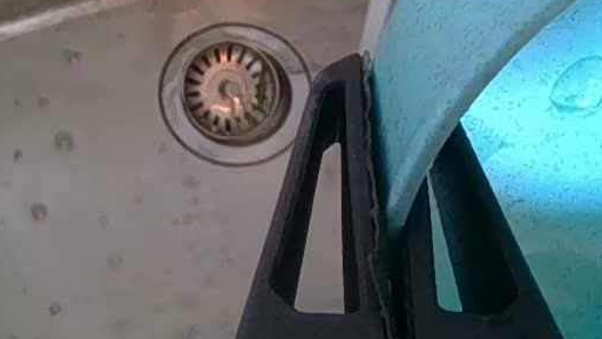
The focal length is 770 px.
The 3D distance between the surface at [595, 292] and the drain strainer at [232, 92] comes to 17.4 in.
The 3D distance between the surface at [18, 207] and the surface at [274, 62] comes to 8.4 in.
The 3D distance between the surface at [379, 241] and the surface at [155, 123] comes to 19.0 in.
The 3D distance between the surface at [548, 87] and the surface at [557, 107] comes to 0.2 in.
